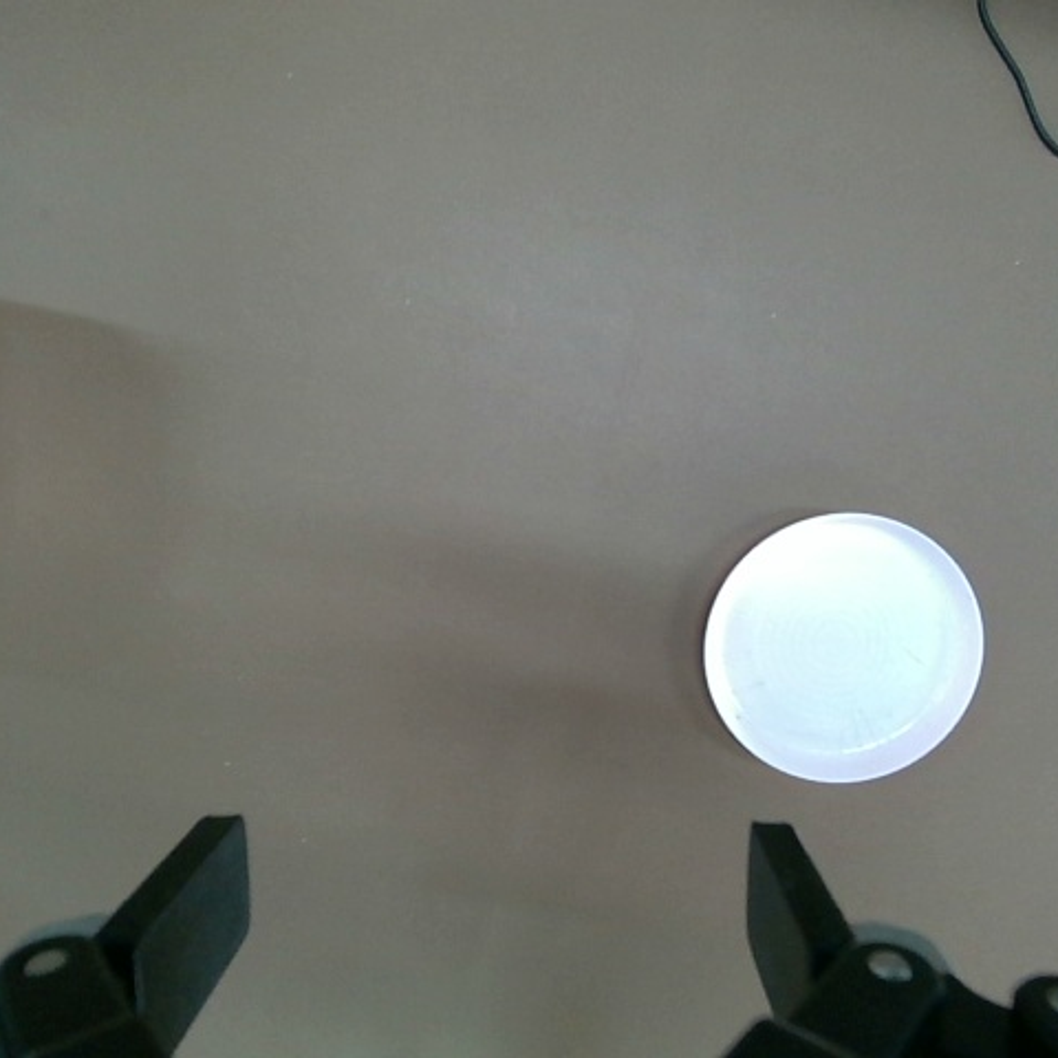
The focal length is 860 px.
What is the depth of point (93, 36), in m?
0.55
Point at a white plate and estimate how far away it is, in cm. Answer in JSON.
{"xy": [845, 644], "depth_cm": 58.7}
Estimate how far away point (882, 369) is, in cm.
56.5
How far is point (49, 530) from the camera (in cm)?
59.7
